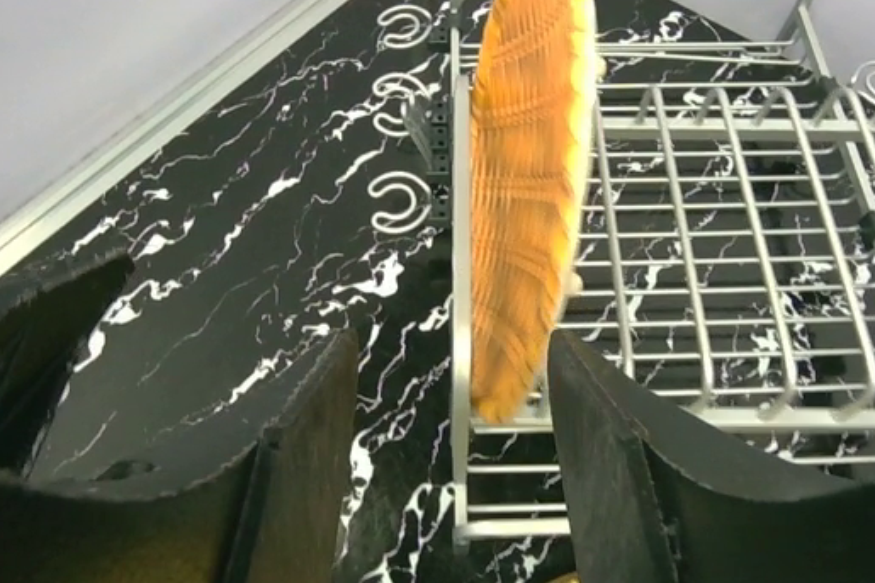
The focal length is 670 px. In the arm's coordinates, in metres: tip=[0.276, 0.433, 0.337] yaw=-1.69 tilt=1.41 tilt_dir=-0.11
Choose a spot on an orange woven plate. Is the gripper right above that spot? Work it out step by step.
Orange woven plate: at (532, 96)
Spot straight below the gripper: (466, 526)
Offset right in the picture ≈ 0.028 m
Offset up in the picture ≈ 0.115 m
Picture right, in the arm's axes = (cos(yaw), sin(yaw)) = (cos(-1.69), sin(-1.69)) = (-0.119, -0.993)
Picture up, in the arm's axes = (-sin(yaw), cos(yaw)) = (0.993, -0.119)
Move = offset right × picture right + offset up × picture up = 0.028 × (-0.119, -0.993) + 0.115 × (0.993, -0.119) = (0.111, -0.041) m
New position = tip + move = (0.276, 0.433) + (0.111, -0.041) = (0.387, 0.392) m
Length of the move = √(0.111² + (-0.041)²) = 0.118 m
Lined up (within 0.02 m)? 0.118 ≥ 0.02, so no
